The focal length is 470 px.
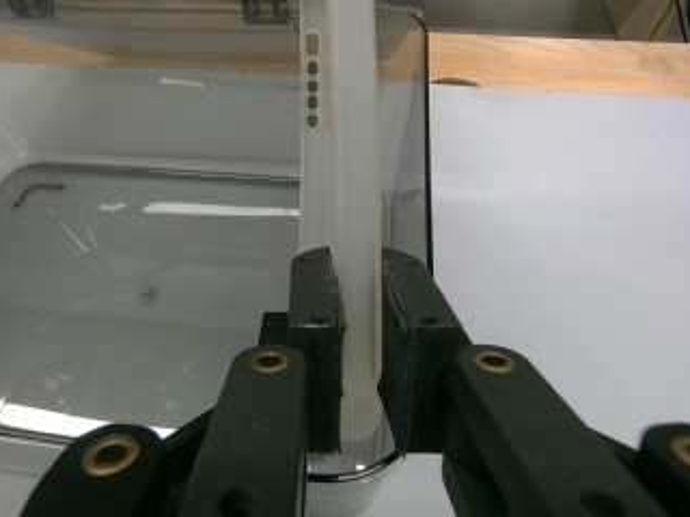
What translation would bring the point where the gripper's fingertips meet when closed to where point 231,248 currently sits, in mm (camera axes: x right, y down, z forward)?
(-58, -11, 121)

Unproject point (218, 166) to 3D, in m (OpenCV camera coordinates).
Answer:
(-0.073, -0.053, 0.266)

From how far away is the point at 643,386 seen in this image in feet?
0.66

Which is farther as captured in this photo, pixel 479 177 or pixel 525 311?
pixel 479 177

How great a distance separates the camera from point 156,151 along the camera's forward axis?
10.71 inches

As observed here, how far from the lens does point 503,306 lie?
0.22 metres

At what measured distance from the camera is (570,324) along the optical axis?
21.5 cm

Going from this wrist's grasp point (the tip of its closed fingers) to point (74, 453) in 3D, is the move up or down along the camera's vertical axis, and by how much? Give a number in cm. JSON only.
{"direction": "down", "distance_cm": 1.7}

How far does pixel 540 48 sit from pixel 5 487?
425mm

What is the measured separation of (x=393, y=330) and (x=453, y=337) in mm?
12

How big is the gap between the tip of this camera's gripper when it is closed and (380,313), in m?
0.02

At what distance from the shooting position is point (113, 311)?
212 millimetres

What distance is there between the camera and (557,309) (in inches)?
8.63

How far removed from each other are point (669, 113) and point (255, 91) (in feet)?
0.84

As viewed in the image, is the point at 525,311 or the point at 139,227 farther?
the point at 139,227

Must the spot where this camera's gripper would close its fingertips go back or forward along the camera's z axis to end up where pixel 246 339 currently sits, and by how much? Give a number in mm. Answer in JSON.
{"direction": "forward", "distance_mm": 94}

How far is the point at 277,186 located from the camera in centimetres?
25.8

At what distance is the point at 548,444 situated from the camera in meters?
0.06

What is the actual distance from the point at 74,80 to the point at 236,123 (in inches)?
5.08

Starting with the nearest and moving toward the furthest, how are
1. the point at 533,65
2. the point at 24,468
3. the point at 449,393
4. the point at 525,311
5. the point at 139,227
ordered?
the point at 449,393 < the point at 24,468 < the point at 525,311 < the point at 139,227 < the point at 533,65

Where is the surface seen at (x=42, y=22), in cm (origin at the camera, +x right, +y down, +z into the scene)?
(-13.3, -10.4, 19.5)

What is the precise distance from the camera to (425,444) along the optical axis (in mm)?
80

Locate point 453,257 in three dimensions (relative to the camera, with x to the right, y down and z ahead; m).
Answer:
(0.053, -0.001, 0.234)

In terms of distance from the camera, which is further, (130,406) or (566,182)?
(566,182)

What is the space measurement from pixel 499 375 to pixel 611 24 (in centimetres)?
171.0

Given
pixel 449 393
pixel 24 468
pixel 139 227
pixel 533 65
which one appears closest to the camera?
pixel 449 393

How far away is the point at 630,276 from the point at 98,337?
0.25 meters
